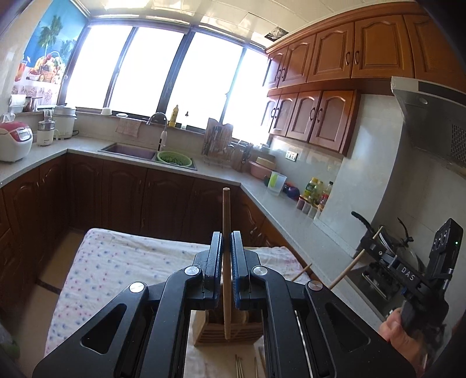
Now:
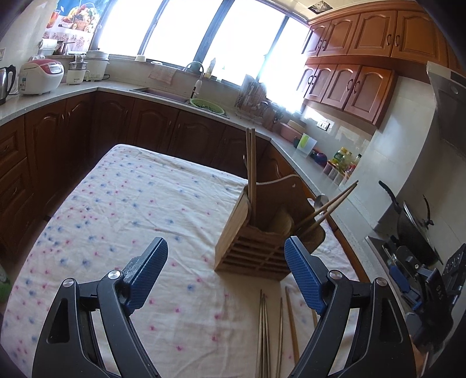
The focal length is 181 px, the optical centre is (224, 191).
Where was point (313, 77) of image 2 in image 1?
[276, 110]
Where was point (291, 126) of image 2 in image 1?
[259, 164]
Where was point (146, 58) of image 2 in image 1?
[111, 111]
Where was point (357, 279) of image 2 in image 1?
hidden
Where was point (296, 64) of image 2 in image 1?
[258, 97]
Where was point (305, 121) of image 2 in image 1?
[273, 154]
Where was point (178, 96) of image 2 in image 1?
[145, 150]
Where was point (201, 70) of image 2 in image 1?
[165, 120]
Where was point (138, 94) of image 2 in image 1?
[107, 155]
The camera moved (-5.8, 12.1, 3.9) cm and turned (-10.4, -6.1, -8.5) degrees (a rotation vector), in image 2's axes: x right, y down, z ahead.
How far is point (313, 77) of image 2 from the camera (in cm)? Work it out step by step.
Match in image 1: (276, 110)
Lens distortion: too large to triangulate
Depth ≈ 129.0 cm
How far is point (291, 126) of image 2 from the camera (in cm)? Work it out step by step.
Match in image 1: (259, 164)
Lens distortion: too large to triangulate
Depth ≈ 161.8 cm
